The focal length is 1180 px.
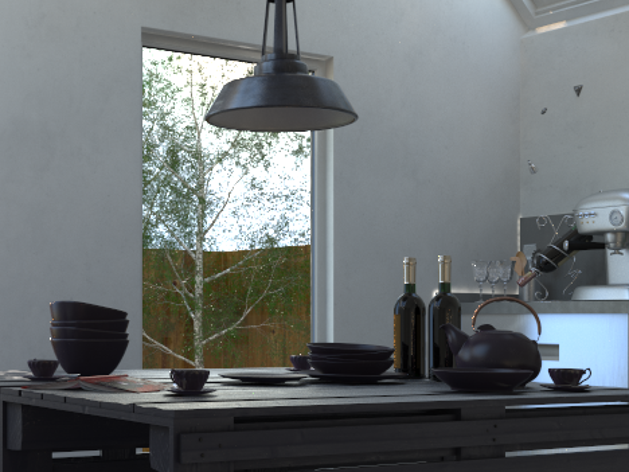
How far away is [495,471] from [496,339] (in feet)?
1.86

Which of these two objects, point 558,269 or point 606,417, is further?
point 558,269

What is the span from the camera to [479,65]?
5.88 metres

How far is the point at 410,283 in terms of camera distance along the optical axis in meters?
3.41

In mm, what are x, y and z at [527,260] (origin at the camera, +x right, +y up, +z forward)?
(1003, -123, 5831)

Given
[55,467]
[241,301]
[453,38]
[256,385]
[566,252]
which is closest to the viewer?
[55,467]

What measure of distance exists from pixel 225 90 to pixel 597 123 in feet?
9.37

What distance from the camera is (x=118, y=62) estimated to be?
15.2 ft

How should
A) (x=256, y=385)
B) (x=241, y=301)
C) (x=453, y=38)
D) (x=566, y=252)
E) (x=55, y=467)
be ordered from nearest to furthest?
(x=55, y=467) < (x=256, y=385) < (x=241, y=301) < (x=566, y=252) < (x=453, y=38)

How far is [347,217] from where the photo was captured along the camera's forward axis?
532 cm

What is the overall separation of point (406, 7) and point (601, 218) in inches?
52.2

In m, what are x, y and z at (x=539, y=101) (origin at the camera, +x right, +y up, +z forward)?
(1.07, 0.64, 5.95)

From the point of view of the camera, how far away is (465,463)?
2428 millimetres

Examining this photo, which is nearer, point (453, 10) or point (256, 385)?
point (256, 385)

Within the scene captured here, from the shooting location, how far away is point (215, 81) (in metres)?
5.01

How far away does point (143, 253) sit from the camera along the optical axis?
4742 millimetres

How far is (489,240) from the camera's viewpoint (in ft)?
19.2

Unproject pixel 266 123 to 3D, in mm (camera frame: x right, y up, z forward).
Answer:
(-143, 335, 3555)

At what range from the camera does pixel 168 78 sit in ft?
16.0

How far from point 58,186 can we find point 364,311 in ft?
5.23

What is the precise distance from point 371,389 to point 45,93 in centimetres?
217

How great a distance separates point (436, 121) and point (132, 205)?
170 centimetres
